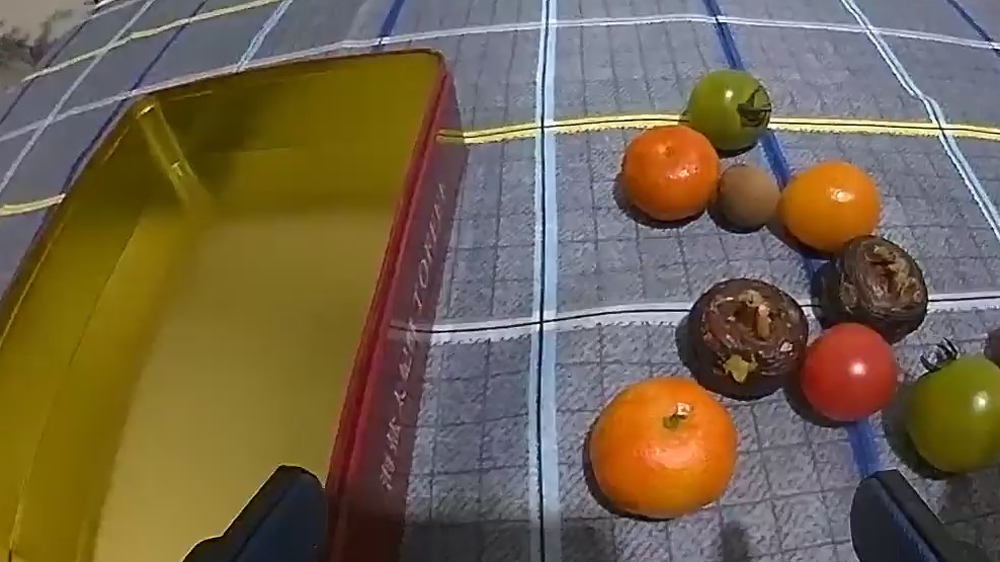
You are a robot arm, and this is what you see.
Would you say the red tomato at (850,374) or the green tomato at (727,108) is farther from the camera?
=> green tomato
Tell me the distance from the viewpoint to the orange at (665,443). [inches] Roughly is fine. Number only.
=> 6
